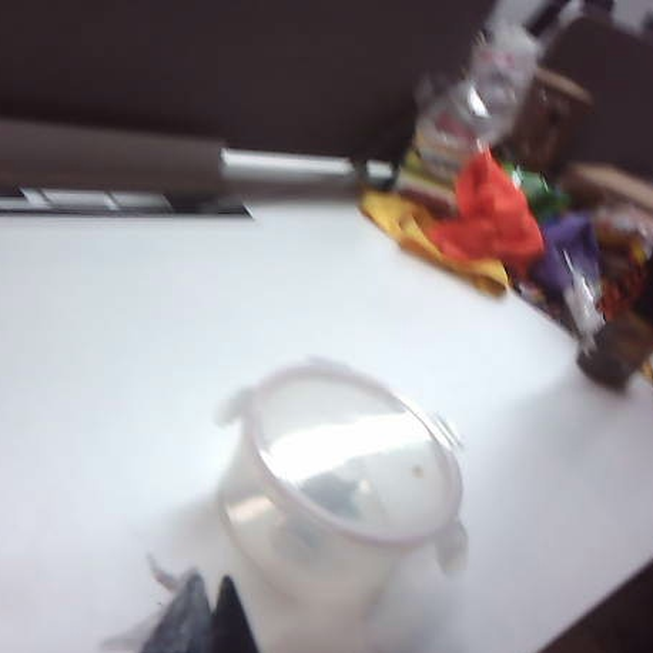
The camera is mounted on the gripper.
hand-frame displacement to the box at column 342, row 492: right 5 centimetres, down 21 centimetres and forward 26 centimetres
